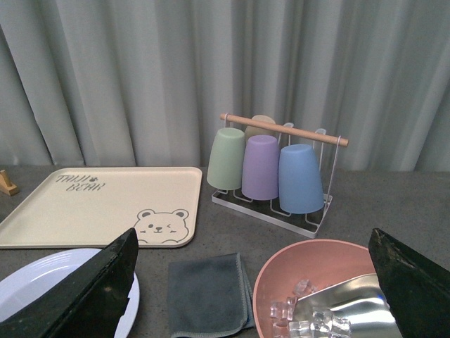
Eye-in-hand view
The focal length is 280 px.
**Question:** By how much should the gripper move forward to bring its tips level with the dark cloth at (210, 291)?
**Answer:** 0.192 m

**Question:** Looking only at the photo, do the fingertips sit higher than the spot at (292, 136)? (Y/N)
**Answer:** N

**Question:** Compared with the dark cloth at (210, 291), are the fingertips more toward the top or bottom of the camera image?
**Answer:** top

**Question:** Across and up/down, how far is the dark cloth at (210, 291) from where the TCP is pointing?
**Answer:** left 0.030 m, then down 0.287 m

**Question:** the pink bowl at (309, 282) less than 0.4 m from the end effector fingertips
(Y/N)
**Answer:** Y

